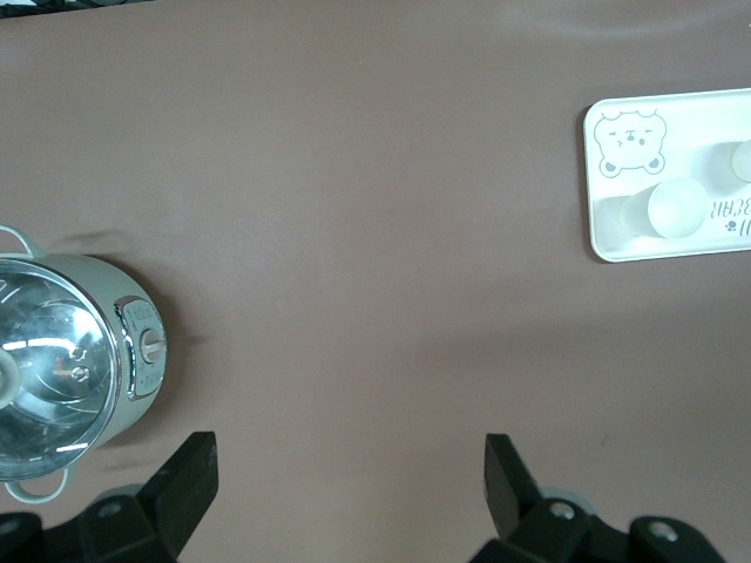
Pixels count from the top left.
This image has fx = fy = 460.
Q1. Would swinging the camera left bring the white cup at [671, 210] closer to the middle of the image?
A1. no

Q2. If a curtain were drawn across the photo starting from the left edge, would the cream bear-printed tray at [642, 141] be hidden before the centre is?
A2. no

